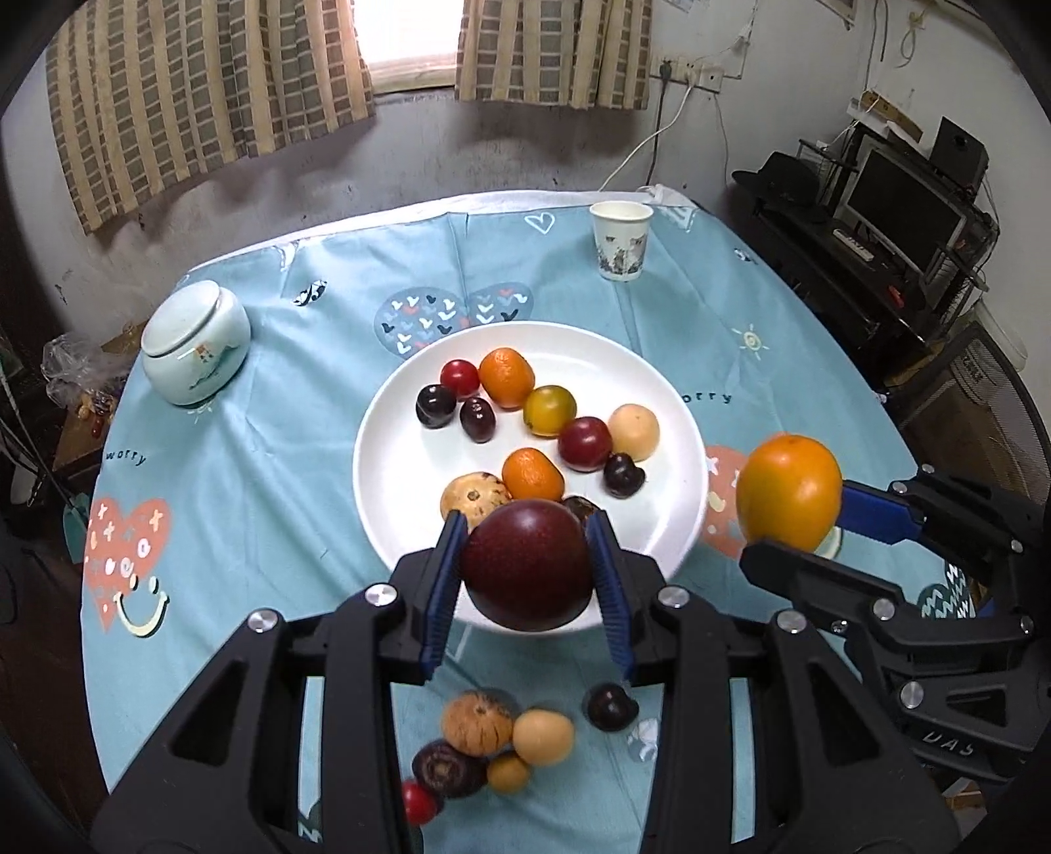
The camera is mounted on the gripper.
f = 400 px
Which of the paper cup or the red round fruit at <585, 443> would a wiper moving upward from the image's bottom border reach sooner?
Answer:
the red round fruit
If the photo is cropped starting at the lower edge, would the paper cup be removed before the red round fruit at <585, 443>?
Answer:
no
